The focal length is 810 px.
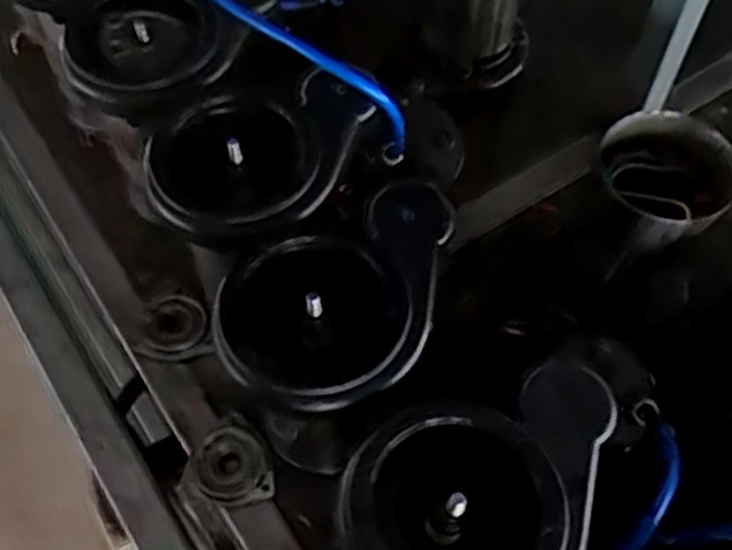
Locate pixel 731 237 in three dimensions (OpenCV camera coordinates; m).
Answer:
(0.319, -0.033, 0.722)

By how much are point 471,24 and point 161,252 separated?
35.5cm

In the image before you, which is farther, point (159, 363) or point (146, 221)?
point (146, 221)

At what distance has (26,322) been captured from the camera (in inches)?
25.32

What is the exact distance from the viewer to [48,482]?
1584mm

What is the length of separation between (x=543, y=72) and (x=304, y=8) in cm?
31.7

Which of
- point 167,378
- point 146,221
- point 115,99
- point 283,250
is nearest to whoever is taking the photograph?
point 283,250

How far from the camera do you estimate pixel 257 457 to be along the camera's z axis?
0.596 metres

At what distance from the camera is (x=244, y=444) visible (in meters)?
0.598

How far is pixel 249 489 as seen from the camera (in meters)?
0.589

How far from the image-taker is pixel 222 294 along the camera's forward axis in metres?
0.478

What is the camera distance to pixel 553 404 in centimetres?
44.4

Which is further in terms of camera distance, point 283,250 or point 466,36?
point 466,36

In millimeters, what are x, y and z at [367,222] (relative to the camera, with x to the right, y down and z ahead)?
(1, -32, 496)

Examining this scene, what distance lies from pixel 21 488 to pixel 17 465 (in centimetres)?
4.7

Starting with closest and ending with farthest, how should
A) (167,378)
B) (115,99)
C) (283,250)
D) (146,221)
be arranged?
(283,250) < (115,99) < (167,378) < (146,221)

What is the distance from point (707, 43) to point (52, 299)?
0.739 metres

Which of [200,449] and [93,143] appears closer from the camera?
[200,449]

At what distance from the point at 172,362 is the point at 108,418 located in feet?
0.216

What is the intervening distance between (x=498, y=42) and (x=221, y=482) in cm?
48.0

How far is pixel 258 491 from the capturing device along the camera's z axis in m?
0.590

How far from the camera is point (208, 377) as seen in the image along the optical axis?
0.642m

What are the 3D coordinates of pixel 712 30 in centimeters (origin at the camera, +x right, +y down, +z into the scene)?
(38.0, -26.8, 91.0)
